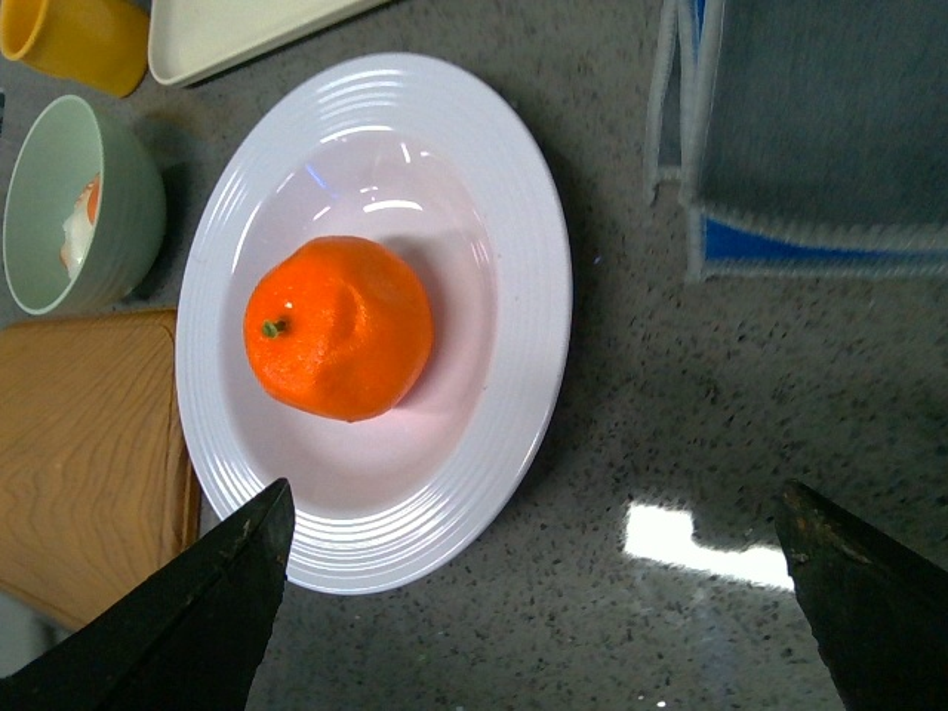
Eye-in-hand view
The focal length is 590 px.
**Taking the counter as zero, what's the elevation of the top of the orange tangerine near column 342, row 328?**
Its top is 66 mm up.

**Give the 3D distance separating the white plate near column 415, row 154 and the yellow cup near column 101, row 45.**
About 307 mm apart.

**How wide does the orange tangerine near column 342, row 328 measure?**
Probably around 71 mm.

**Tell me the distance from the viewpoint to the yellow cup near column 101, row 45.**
Looks like 396 mm.

